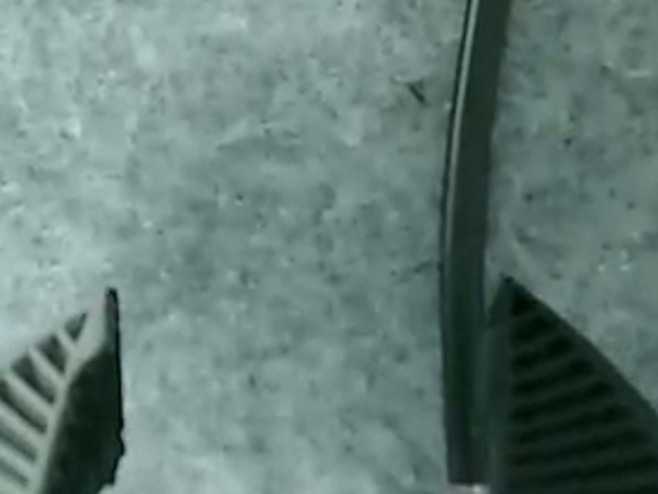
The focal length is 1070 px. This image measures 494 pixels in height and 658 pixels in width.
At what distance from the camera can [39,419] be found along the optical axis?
0.10m

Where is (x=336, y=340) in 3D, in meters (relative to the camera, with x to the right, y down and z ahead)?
(0.001, 0.012, 0.145)

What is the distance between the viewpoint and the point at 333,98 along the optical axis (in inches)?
5.62

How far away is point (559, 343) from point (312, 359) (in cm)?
3.9

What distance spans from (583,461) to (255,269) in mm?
57

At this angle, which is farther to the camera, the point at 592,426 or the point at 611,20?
the point at 611,20

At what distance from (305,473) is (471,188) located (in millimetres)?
44

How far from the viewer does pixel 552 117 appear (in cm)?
14.3

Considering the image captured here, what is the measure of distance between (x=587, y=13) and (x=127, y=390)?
0.259ft

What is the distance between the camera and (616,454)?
3.99 inches

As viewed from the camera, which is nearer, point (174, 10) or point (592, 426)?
point (592, 426)

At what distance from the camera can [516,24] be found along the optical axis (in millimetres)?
142

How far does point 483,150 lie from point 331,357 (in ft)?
0.11

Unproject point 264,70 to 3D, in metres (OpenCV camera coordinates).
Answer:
(-0.009, -0.024, 0.142)

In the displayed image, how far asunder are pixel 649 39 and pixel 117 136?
2.80 inches

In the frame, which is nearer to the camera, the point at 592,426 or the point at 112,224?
the point at 592,426

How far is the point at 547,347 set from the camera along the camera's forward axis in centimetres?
11.7

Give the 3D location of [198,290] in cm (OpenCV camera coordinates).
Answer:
(-1.8, 0.6, 14.5)

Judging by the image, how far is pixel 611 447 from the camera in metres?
0.10

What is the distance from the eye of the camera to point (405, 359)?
14.5 centimetres

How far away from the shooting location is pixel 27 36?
14.2 cm
